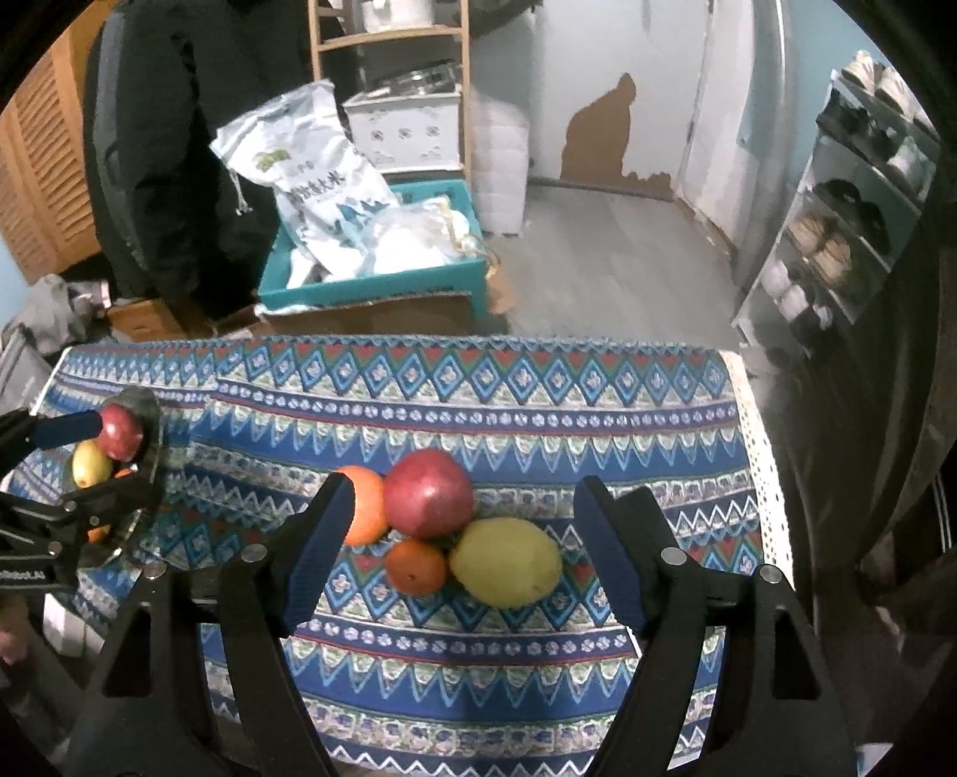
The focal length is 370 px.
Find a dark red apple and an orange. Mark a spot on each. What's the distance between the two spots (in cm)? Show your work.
Dark red apple: pixel (426, 492), depth ≈ 24.4 cm
Orange: pixel (370, 524), depth ≈ 25.5 cm
Difference across the image ≈ 5.3 cm
Depth difference = 25.5 - 24.4 = 1.1 cm
Straight-line distance = sqrt(difference across the image^2 + depth difference^2) = sqrt(5.3^2 + 1.1^2) = 5.4 cm
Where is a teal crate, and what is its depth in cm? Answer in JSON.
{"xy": [463, 276], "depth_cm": 51.6}
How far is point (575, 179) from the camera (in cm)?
139.5
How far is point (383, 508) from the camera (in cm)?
26.1
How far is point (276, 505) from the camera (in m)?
0.293
